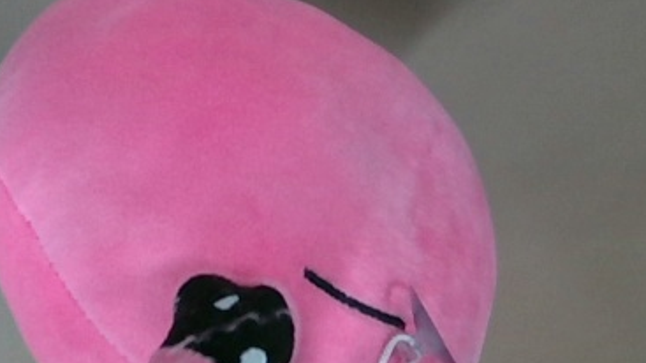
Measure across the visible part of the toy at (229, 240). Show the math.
Real size ≈ 17.2 cm
Endpoints: (20, 327), (464, 143)
Size in the image = √((464 - 20)² + (327 - 143)²) = 481 px
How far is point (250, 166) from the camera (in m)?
0.200
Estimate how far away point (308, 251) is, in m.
0.192
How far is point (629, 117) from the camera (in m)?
0.470
